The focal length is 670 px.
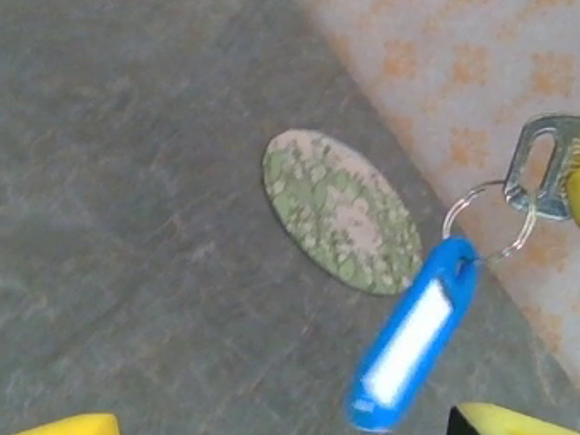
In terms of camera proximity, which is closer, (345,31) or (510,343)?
(510,343)

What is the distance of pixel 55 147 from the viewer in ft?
1.458

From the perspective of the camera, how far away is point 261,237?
519 millimetres

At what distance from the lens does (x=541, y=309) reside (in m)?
0.758

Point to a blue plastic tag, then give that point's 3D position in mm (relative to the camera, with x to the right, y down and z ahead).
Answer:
(413, 336), at (27, 26, 145)

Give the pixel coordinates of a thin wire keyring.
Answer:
(497, 220)

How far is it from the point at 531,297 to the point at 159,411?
51.9 centimetres

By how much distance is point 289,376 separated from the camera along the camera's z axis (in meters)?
0.451

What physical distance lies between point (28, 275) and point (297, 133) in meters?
0.322

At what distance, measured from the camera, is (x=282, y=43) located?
0.735m

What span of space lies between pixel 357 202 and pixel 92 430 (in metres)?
0.552

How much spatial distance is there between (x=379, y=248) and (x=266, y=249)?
133mm

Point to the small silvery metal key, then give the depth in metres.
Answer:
[550, 161], 0.162 metres

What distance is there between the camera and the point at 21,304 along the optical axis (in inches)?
14.32

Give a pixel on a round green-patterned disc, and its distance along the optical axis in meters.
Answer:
[342, 210], 0.604 meters

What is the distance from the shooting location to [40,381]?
1.133ft

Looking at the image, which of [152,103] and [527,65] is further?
[527,65]

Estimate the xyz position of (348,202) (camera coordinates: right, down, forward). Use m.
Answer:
(0.054, -0.014, 0.618)

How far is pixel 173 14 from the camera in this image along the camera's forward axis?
63.4 centimetres

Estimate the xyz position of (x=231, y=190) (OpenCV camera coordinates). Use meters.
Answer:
(-0.046, -0.022, 0.530)

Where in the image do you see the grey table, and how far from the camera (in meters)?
(0, 157), 0.412 meters

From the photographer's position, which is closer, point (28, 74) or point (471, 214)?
point (28, 74)
